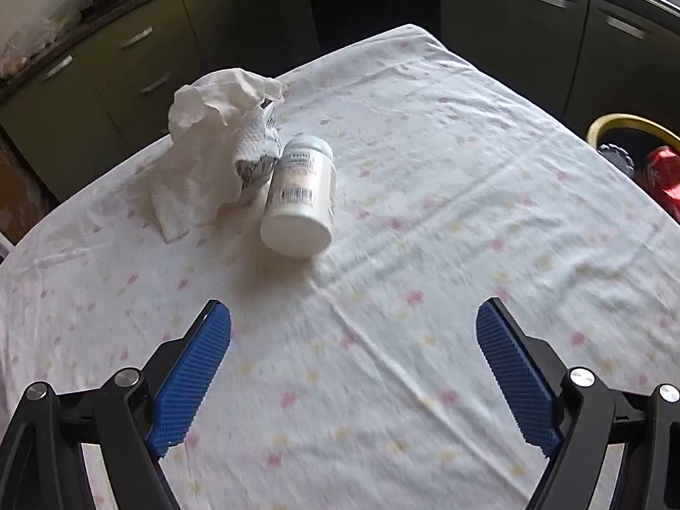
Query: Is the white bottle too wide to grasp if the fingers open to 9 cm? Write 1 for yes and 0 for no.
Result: 0
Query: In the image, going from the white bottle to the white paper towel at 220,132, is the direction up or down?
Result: up
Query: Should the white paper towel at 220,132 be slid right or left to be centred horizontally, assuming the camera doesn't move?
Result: right
